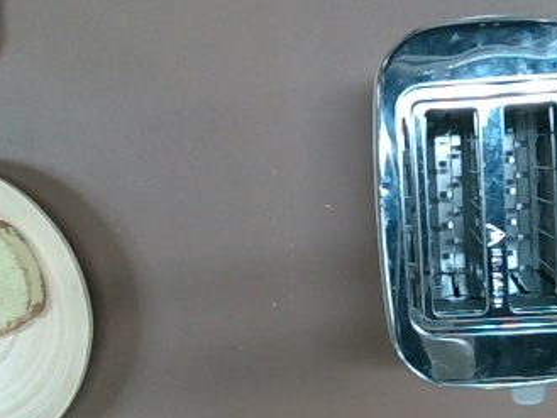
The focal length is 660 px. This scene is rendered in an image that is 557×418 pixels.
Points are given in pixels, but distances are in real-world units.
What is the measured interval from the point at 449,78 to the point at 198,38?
0.300m

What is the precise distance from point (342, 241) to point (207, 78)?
0.657ft

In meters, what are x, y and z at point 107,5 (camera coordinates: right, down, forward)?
(-0.158, -0.191, 0.662)

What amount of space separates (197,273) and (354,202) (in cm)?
17.2

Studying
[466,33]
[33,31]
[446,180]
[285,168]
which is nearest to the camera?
[466,33]

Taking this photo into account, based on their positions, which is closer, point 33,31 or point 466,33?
point 466,33

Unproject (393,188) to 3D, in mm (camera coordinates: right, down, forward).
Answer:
(77, -13, 433)

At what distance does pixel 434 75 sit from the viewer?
420 mm

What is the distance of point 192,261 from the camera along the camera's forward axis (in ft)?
2.181

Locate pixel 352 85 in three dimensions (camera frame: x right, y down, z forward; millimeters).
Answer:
(70, -114, 613)

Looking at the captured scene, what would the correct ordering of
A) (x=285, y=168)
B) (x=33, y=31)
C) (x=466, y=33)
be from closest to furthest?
(x=466, y=33) < (x=285, y=168) < (x=33, y=31)

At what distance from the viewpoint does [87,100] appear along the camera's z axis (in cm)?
67.5

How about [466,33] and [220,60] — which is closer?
[466,33]

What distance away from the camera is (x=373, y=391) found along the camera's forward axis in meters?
0.632

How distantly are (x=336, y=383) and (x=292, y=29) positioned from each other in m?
0.342

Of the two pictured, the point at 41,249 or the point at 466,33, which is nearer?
the point at 466,33

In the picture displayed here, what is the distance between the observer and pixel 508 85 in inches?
16.07

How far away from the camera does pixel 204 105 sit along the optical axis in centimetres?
64.8

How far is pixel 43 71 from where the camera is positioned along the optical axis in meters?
0.683

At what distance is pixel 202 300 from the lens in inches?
26.21

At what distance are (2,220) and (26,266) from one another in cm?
5.0

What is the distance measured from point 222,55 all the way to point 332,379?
33.0 cm

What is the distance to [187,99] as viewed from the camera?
65.1cm
